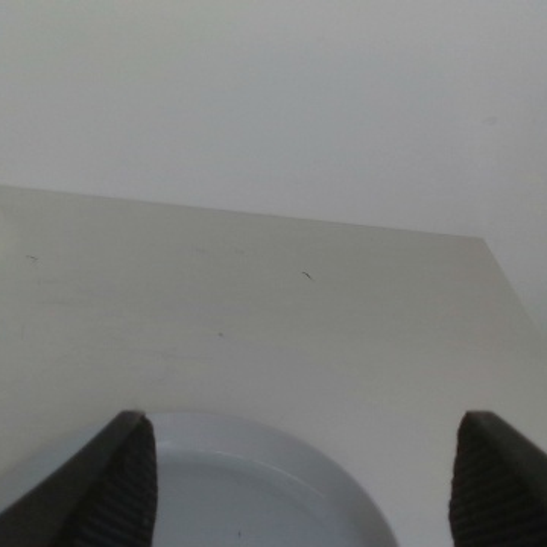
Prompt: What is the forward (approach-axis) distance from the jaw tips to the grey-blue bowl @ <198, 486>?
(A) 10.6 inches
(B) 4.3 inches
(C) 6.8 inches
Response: C

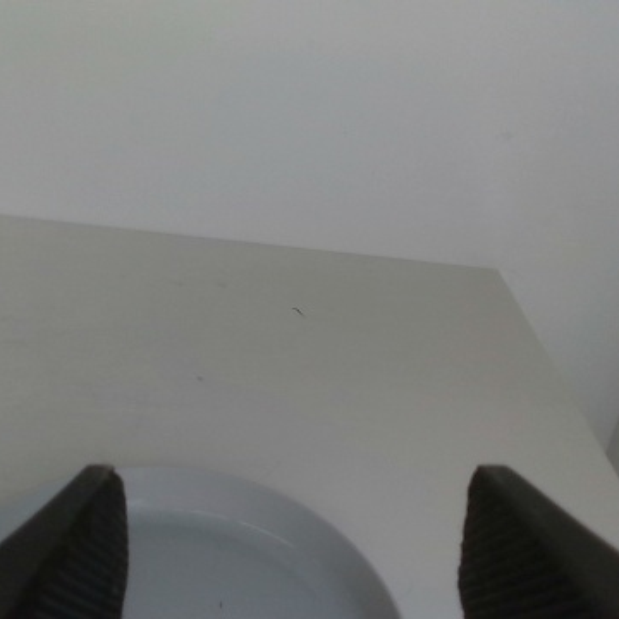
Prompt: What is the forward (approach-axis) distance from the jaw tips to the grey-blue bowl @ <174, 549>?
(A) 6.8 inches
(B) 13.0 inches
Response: A

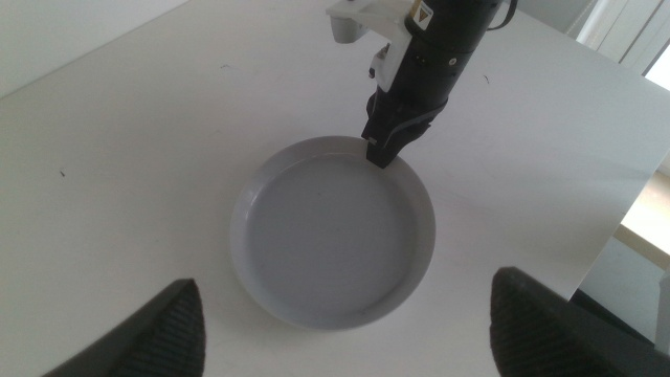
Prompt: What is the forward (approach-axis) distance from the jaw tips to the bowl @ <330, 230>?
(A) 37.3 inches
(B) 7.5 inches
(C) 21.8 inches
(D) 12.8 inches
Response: D

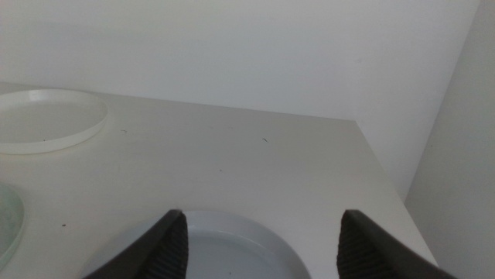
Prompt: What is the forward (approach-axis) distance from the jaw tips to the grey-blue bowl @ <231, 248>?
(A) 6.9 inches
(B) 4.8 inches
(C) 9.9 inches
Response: A

